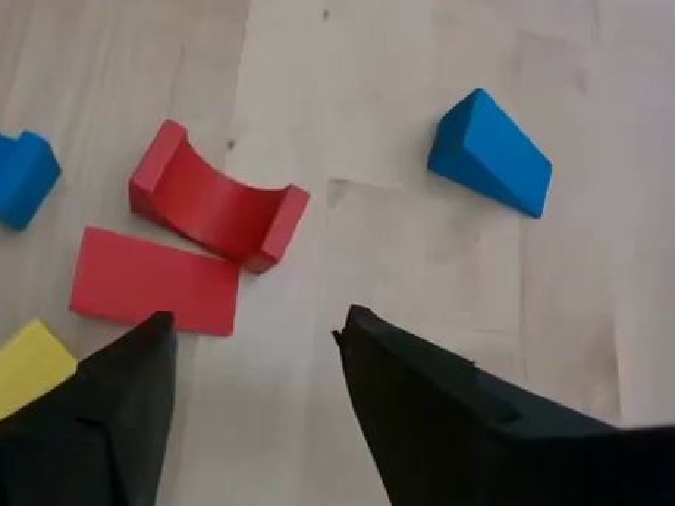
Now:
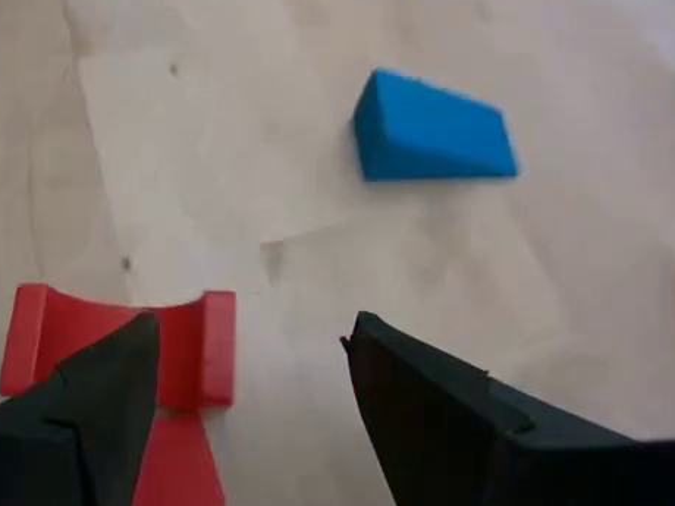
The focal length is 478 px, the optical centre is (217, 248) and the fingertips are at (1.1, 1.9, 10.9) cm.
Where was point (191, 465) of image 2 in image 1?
[222, 295]
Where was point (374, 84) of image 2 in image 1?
[472, 100]
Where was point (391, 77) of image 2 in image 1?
[487, 99]
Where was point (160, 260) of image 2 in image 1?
[257, 154]
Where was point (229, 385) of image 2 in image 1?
[282, 250]
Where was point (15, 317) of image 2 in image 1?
[156, 140]
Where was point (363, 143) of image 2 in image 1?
[438, 141]
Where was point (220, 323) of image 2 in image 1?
[293, 208]
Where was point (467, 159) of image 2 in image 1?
[510, 189]
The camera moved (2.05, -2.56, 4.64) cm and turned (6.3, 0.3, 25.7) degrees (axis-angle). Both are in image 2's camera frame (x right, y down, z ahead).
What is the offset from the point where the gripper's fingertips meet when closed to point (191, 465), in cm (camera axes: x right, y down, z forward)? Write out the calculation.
Match in image 1: (222, 295)
Lens distortion: small
With the camera's turn undone = (222, 295) rotated by (-6.3, -0.3, -25.7) degrees = (252, 341)
Shift in y = 341 - 465 = -124 px
Pixels from centre = 341 - 248 = 93 px
Depth = (focal length * move down - pixels from centre * move ahead) / shift = (478 * (-2.56) - 93 * 4.64) / (-124) = (-1223.68 - 431.52) / (-124) = -1655.2 / (-124) = 13.3 cm
Right of the camera = (x - centre x) * depth / focal length = (191 - 217) * 13.3 / 478 = -0.7 cm
Down from the camera = (y - centre y) * depth / focal length = (465 - 248) * 13.3 / 478 = 6.0 cm
From the fingertips = (right, down, depth) - fingertips = (-0.7, 6.0, 13.3) - (1.1, 1.9, 10.9) = (-1.8, 4.1, 2.4) cm
If I closed now, would that point be between the fingertips? no
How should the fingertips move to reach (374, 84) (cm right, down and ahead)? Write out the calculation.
Match in image 1: (472, 100)
Lens distortion: small, but the parallax is too slight for a reliable depth
Estimated depth: about 16.1 cm
Right of the camera = (x - centre x) * depth / focal length = (374 - 217) * 16.1 / 478 = 5.3 cm
Down from the camera = (y - centre y) * depth / focal length = (84 - 248) * 16.1 / 478 = -5.5 cm
From the fingertips = (right, down, depth) - fingertips = (5.3, -5.5, 16.1) - (1.1, 1.9, 10.9) = (4.2, -7.4, 5.2) cm
If I closed now, would that point be between the fingertips? no
